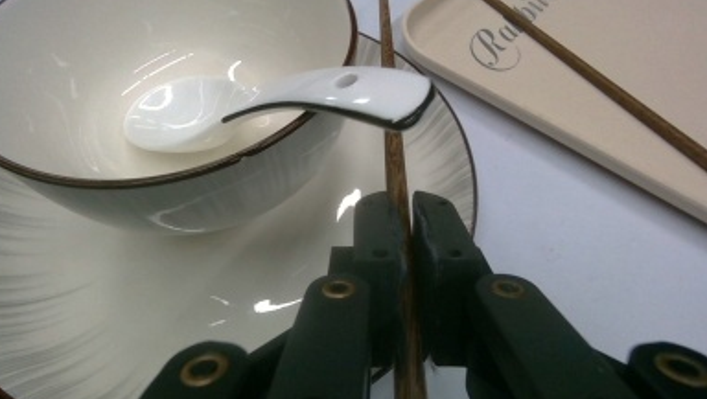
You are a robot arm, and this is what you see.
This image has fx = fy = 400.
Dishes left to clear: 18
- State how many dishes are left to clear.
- There are 18 dishes left to clear.
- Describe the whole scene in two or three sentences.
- A white bowl with a dark rim sits on a larger white plate with a ribbed edge, and a white spoon with a dark-edged handle rests in the bowl. A black gripper reaches in from the bottom with a thin brown stick between its jaws. At the upper right, another brown stick lies across a beige tray with dark lettering, on a pale surface.
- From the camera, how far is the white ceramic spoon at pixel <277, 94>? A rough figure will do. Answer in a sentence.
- In this image, the depth of the white ceramic spoon at pixel <277, 94> is roughly 108 mm.
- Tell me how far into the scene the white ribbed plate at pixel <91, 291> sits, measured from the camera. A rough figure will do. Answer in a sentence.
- The depth of the white ribbed plate at pixel <91, 291> is 146 mm.
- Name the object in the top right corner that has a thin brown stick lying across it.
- It is a beige tray with rounded corners.
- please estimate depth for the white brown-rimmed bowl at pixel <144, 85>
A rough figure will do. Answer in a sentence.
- The white brown-rimmed bowl at pixel <144, 85> is at a depth of 163 mm.
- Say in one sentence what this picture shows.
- A dark gripper holds a thin brown wooden stick above a white plate, next to a bowl with a white spoon in it and a beige tray.
